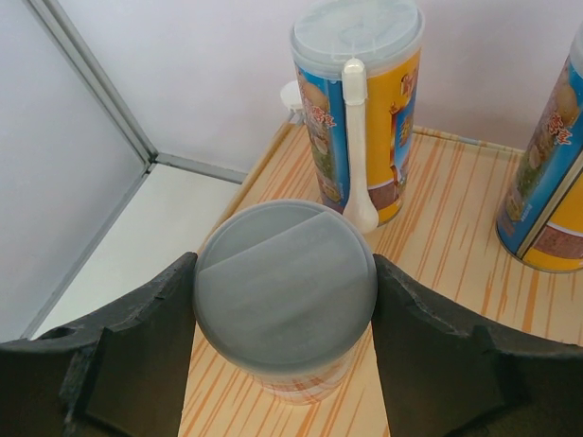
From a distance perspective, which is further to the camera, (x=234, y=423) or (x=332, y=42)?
(x=234, y=423)

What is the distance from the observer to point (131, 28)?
530mm

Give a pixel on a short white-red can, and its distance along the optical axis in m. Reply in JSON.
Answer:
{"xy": [285, 286], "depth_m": 0.129}

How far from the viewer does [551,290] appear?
0.231 meters

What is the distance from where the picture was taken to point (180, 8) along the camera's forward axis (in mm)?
466

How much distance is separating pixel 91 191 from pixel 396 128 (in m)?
0.678

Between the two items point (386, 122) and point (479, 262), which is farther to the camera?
point (479, 262)

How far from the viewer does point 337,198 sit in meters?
0.257

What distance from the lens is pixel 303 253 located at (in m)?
0.133

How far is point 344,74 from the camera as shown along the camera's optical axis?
0.164m

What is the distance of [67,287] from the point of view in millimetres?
654

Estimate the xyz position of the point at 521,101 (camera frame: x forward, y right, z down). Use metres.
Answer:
(0.390, 0.245, -0.124)

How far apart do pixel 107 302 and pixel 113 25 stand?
1.420 feet

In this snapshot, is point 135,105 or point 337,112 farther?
point 135,105

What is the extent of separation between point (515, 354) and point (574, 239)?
0.641 feet

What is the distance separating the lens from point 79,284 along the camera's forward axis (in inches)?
25.17

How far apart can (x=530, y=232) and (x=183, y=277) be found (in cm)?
20.6

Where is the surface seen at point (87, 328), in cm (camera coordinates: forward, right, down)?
(7.6, -4.2, 2.3)
